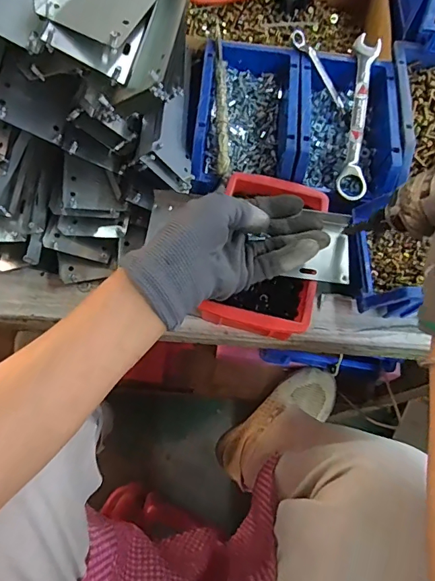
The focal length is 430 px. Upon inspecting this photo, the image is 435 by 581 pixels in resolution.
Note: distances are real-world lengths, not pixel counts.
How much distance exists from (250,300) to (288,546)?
21.9cm

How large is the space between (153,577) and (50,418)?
0.29m

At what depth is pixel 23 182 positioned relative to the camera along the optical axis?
1.264ft

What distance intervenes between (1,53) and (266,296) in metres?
0.30

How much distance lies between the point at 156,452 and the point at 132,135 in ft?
2.87

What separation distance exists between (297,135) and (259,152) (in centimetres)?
5.4

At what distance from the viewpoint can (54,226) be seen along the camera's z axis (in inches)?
15.82

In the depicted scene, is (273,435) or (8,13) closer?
(8,13)

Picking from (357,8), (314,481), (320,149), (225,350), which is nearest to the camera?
(314,481)

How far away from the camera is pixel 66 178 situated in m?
0.39

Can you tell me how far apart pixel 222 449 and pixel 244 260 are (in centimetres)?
48.2

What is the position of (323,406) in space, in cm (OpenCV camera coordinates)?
(17.7, 19.3, 73.5)

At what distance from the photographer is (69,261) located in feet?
1.37

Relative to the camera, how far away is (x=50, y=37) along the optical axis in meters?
0.28

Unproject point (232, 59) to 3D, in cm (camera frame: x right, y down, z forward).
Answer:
(1.7, -25.9, 47.0)

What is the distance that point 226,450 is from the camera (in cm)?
72.7

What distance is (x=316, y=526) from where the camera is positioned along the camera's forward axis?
0.36 metres

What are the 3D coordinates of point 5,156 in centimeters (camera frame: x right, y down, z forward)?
(-17.8, -11.3, 35.1)

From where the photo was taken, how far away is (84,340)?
284 mm

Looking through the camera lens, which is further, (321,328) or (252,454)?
(252,454)

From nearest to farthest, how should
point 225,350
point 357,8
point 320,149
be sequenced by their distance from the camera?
point 320,149 → point 357,8 → point 225,350

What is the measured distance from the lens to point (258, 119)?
0.48 m

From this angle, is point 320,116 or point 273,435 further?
point 273,435
